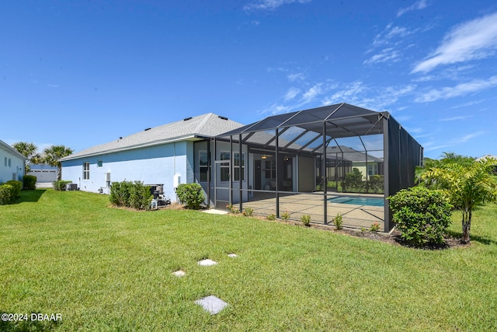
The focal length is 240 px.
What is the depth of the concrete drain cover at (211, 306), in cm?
266.8
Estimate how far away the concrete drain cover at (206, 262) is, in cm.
393.2
